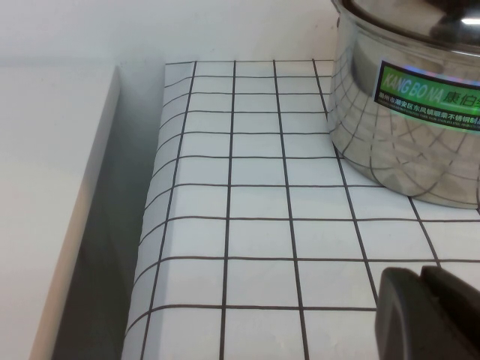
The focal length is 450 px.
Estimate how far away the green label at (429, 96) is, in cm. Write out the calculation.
Actual size ≈ 3.0 cm
Edge pixels: (424, 120), (435, 77)
Apparent size = √((435 - 424)² + (120 - 77)²) = 44 px
Depth = focal length × actual size / apparent size = 450 × 3.0 / 44 = 30.7 cm
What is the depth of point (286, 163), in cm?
36.8
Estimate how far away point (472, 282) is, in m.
0.283
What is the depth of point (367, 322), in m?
0.262
